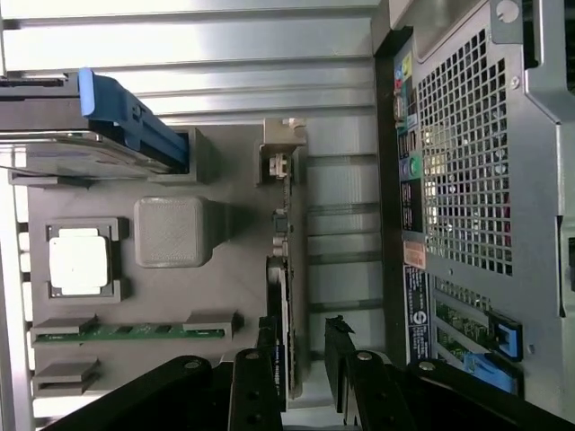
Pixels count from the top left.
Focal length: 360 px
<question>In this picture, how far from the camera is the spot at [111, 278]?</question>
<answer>26.4 centimeters</answer>
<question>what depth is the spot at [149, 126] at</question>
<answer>17.0 centimeters</answer>
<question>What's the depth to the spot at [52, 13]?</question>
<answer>27.8 centimeters</answer>
